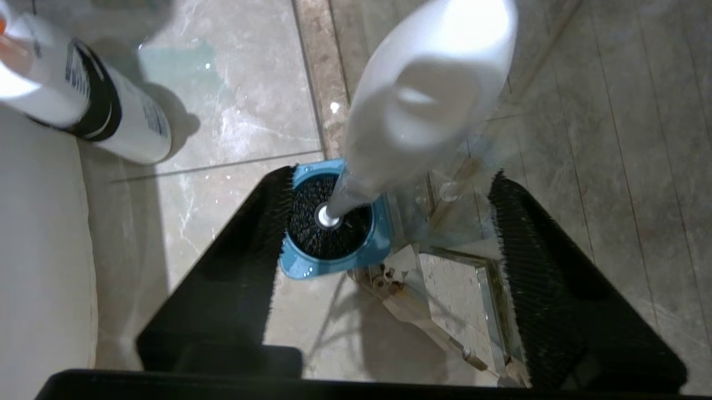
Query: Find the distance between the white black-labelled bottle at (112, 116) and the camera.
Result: 32.2 centimetres
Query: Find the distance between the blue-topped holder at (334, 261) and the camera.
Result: 32.4 centimetres
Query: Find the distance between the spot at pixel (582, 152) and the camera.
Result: 55.1 centimetres
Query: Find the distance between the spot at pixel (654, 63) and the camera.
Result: 59.8 centimetres
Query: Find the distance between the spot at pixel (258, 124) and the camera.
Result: 49.1 centimetres
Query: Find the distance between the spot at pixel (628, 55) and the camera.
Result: 58.9 centimetres
